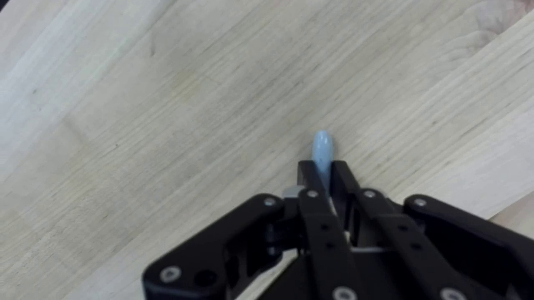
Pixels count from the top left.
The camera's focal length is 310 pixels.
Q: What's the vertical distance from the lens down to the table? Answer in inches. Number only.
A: 7.1
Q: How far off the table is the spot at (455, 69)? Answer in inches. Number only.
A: 0.0
